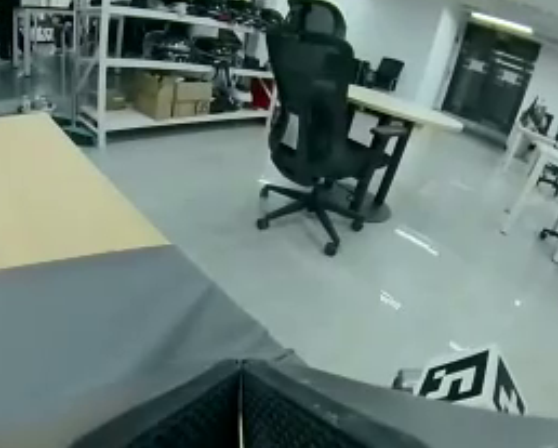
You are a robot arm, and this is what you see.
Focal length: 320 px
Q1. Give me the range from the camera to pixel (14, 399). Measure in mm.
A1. 145

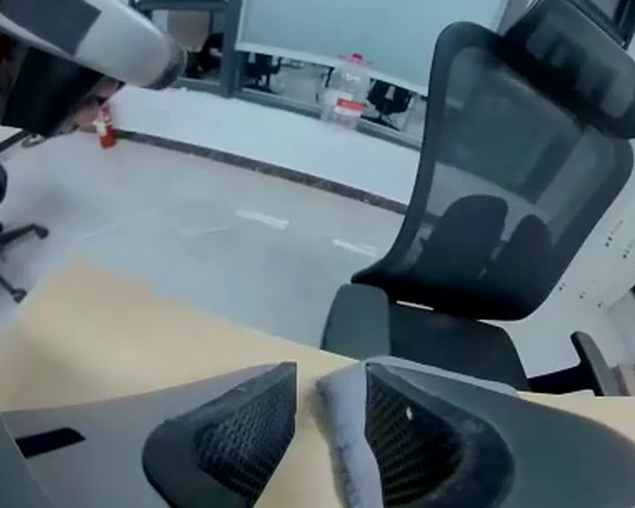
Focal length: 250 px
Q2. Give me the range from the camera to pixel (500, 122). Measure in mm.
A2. 330

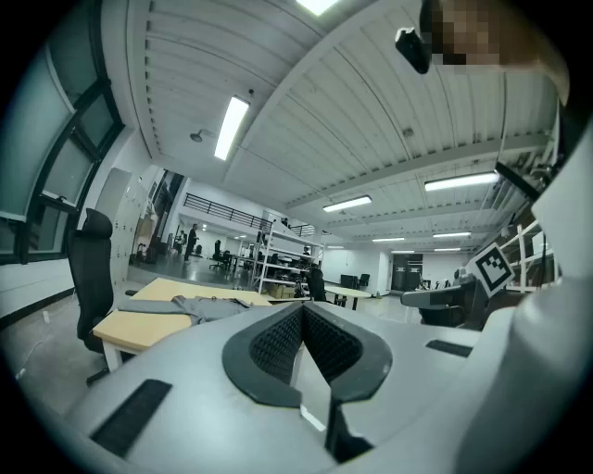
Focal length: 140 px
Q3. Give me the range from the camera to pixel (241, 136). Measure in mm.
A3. 1840

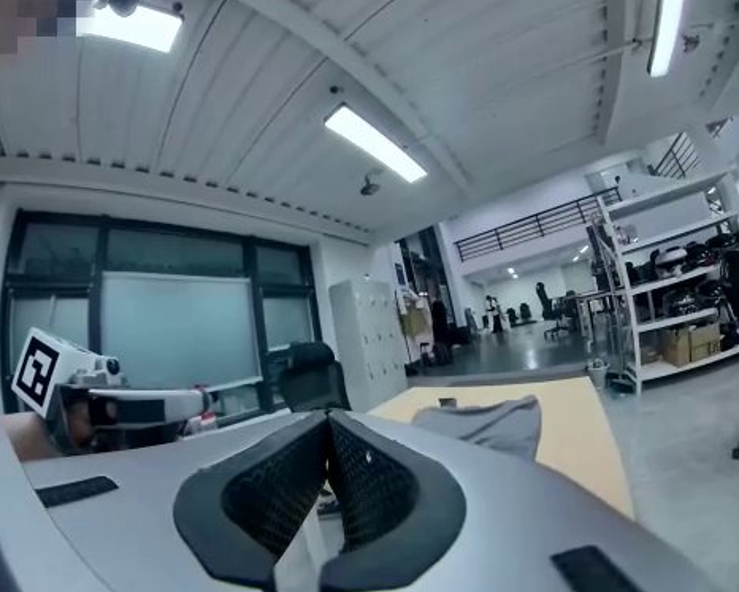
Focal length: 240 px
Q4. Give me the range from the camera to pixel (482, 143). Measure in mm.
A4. 2327

